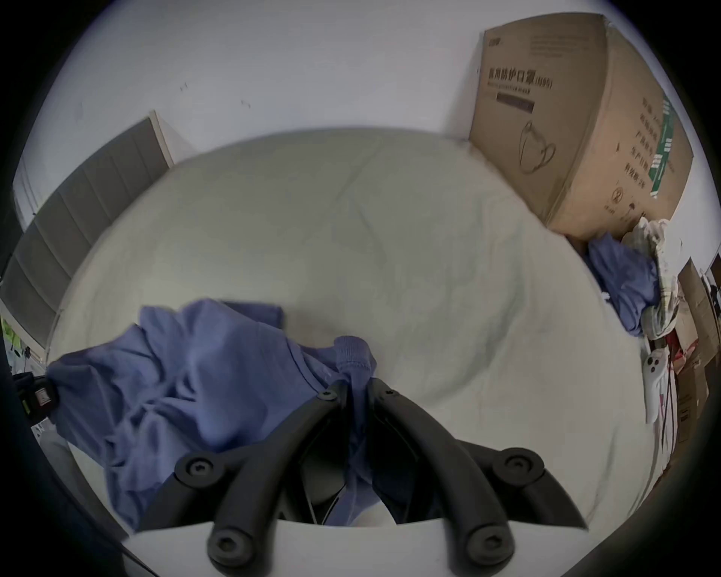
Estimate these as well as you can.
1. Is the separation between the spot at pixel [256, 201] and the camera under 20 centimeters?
No
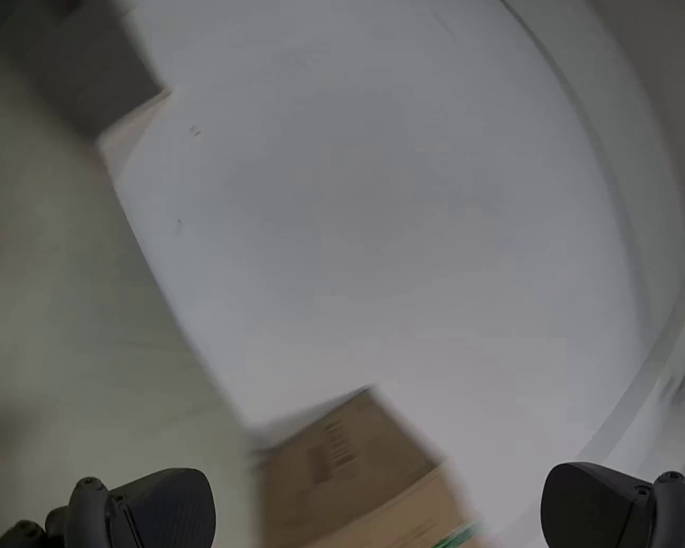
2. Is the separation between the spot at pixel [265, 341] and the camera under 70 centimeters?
No
